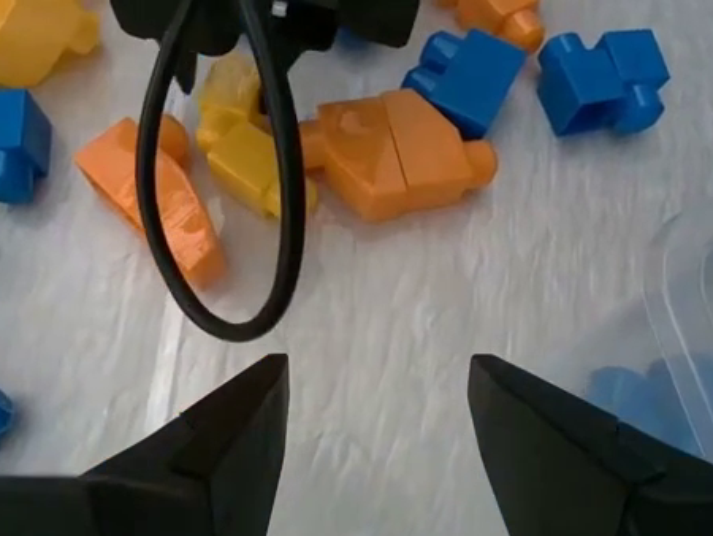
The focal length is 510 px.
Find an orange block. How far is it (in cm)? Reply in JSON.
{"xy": [398, 160], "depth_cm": 27.8}
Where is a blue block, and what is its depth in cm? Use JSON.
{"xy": [461, 78], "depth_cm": 29.6}
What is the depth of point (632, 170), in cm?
31.9
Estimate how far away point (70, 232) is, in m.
0.29
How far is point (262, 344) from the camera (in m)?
0.28
